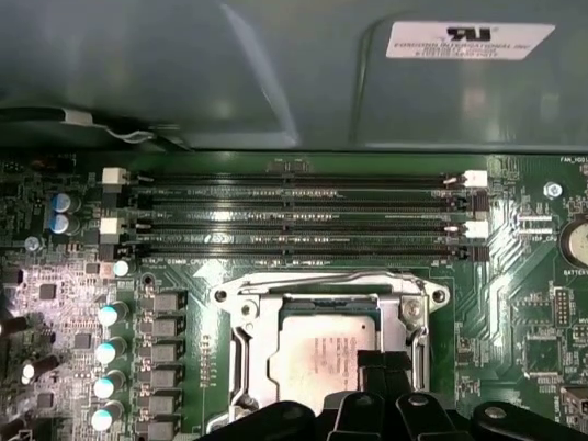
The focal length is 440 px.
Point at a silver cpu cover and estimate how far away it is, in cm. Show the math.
Location: (302, 325)
Opposite edges: (230, 348), (428, 330)
Size in the image = √((428 − 230)² + (348 − 330)²) = 199 px
Physical size ≈ 8.3 cm
Distance = focal length × physical size / size in the image = 440 × 8.3 / 199 = 18.4 cm
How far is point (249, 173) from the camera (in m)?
0.19
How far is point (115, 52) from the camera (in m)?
0.10
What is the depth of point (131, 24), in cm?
8.3
